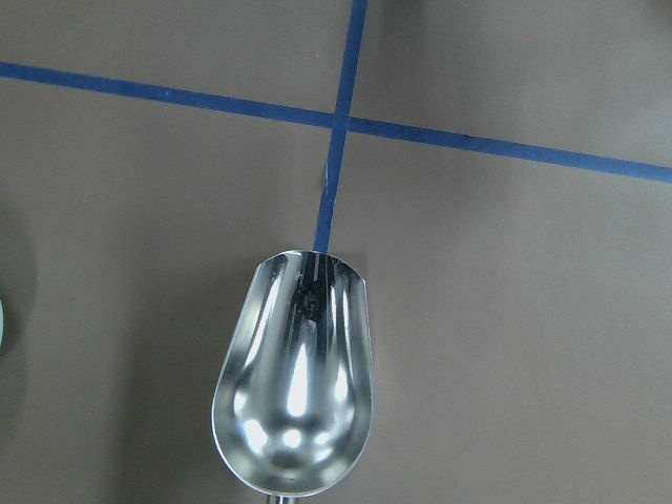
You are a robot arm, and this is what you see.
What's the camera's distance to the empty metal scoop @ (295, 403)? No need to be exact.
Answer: 30 centimeters
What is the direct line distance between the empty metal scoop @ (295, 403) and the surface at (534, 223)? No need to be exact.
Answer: 20 centimeters
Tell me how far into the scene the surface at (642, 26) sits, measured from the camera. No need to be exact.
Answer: 33 centimeters
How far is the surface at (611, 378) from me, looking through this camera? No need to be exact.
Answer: 33 centimeters
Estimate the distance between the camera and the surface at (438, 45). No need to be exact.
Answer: 33 centimeters
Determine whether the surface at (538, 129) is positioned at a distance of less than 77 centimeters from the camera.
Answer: yes
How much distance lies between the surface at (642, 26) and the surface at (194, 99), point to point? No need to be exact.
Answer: 31 centimeters
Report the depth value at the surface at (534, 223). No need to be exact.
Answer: 33 centimeters
